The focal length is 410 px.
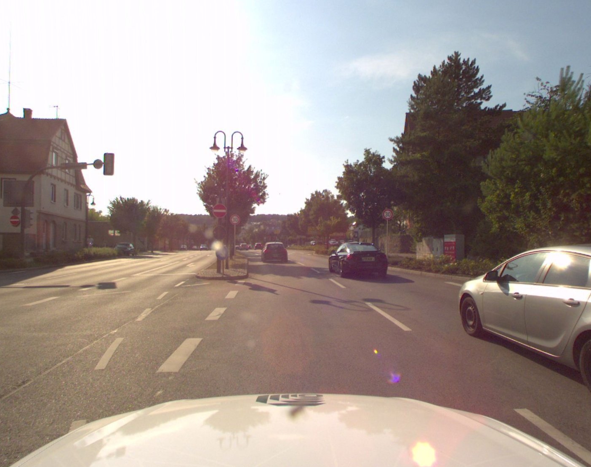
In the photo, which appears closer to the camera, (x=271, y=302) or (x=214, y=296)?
(x=271, y=302)

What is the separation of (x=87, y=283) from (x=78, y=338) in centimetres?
1033

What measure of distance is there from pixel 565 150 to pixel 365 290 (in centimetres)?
826

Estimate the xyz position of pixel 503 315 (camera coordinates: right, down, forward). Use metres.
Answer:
(2.72, 1.07, 5.43)

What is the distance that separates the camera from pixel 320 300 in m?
10.3

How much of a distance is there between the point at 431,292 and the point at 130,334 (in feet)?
26.7

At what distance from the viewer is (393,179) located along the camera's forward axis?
25.7 meters

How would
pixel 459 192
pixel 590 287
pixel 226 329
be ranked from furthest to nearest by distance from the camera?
pixel 459 192 > pixel 226 329 > pixel 590 287

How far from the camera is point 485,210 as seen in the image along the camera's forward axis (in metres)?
18.6

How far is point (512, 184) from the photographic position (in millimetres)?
17669

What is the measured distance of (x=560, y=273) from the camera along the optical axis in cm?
462

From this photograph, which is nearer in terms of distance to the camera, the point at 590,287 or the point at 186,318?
the point at 590,287

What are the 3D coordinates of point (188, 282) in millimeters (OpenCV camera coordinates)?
(-3981, 1788, 14974)

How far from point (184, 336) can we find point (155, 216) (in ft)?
191

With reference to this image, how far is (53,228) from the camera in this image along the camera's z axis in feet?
111

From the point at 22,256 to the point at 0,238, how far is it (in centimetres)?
183

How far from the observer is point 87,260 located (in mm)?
31704

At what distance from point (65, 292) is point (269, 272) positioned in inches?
358

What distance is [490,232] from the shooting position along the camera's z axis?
709 inches

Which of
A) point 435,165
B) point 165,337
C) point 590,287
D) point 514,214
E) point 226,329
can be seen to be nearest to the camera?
point 590,287

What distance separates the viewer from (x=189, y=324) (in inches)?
292

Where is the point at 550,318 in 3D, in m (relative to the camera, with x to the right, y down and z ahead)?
(2.78, 0.93, 4.54)

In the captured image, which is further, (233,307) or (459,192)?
(459,192)
